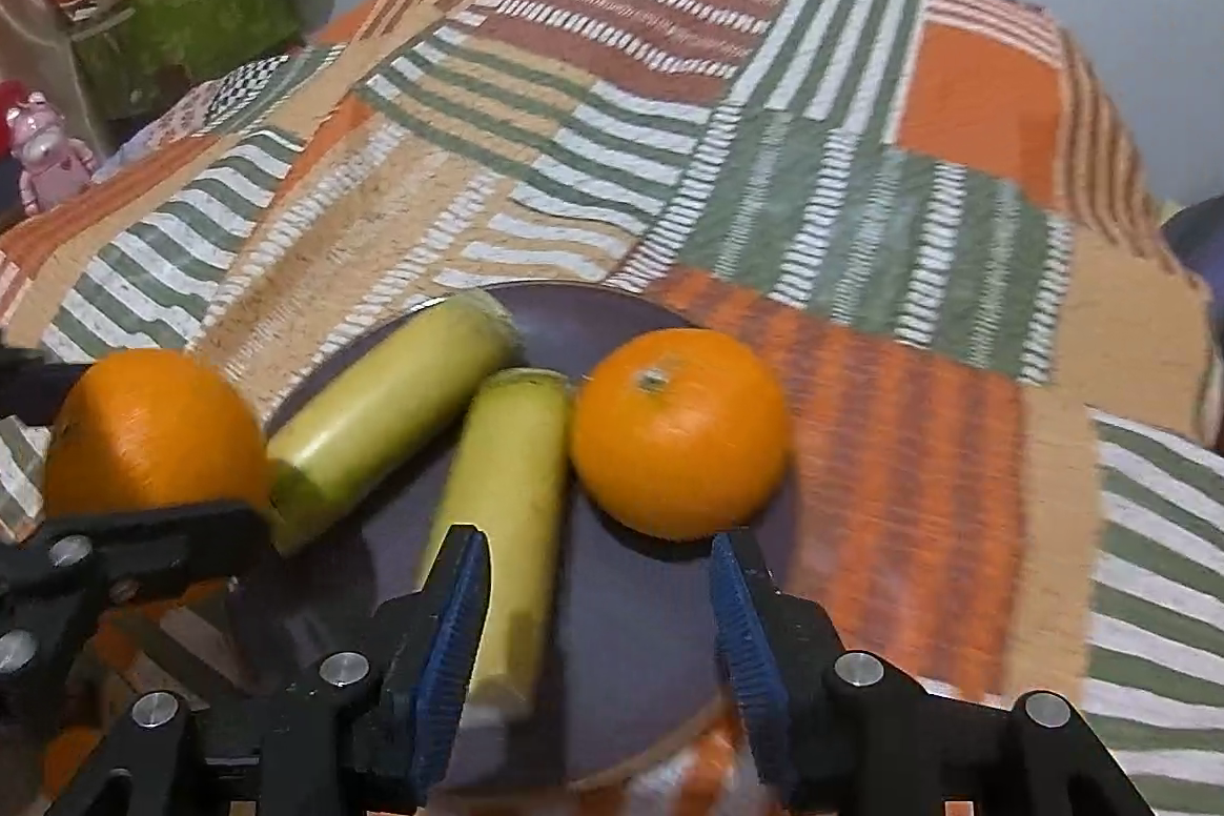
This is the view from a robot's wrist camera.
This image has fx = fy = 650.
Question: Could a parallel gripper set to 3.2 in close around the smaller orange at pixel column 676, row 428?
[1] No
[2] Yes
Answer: [2]

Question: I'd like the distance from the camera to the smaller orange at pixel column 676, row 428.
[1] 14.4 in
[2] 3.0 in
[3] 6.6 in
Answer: [3]

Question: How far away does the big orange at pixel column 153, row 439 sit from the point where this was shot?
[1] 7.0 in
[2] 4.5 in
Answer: [2]

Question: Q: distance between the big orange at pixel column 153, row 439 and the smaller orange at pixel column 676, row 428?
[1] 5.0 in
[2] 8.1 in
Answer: [1]

